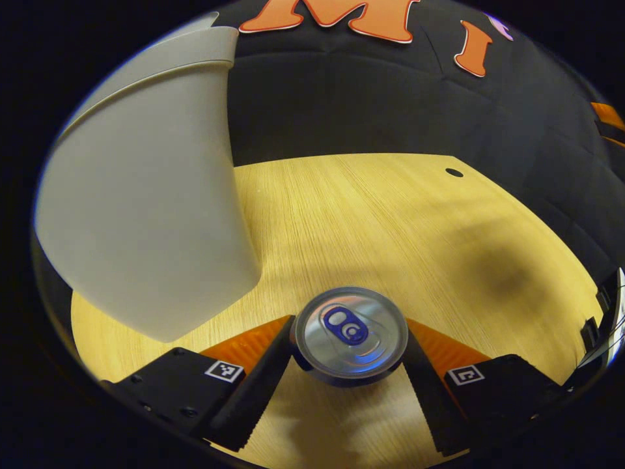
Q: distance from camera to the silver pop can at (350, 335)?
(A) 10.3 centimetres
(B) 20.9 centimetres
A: (A) 10.3 centimetres
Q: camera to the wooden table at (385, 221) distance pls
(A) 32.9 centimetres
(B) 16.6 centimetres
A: (A) 32.9 centimetres
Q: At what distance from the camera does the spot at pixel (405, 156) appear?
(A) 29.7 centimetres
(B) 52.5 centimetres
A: (B) 52.5 centimetres
